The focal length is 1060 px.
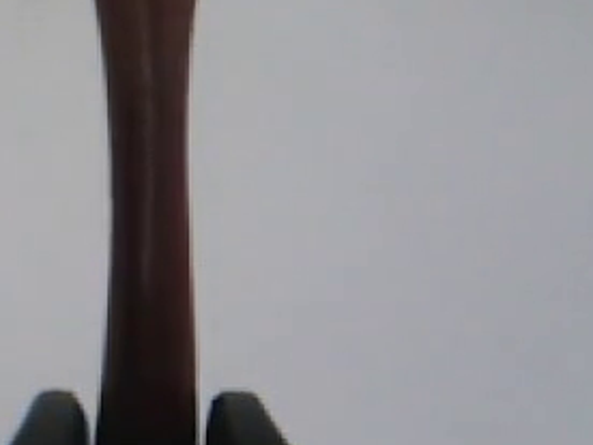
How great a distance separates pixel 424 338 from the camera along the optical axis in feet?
1.70

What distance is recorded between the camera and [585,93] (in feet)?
1.55

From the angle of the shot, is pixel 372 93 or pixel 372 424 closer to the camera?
pixel 372 93

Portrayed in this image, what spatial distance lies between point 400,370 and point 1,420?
8.27 inches

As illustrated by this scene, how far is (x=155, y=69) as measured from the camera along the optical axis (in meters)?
0.10

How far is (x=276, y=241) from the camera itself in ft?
1.67

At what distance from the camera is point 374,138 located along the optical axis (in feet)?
1.60

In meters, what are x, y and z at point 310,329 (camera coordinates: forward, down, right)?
(0.522, 0.052, 0.006)

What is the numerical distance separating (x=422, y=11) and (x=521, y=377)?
0.18 m

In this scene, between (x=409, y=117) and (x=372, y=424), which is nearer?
(x=409, y=117)

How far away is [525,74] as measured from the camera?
1.552ft

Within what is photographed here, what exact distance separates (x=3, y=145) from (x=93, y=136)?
0.150 feet

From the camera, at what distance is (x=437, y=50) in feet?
1.55

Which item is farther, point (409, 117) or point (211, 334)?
point (211, 334)

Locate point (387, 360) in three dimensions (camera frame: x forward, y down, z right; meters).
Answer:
(0.524, 0.066, 0.043)

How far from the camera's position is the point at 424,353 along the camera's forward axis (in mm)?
521

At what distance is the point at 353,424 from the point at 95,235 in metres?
0.16

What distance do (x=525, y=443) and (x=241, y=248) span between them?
16.4cm

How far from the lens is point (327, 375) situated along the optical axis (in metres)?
0.53

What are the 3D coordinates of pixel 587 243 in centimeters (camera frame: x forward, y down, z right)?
(49.6, 0.9, 12.7)

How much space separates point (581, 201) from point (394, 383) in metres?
0.12
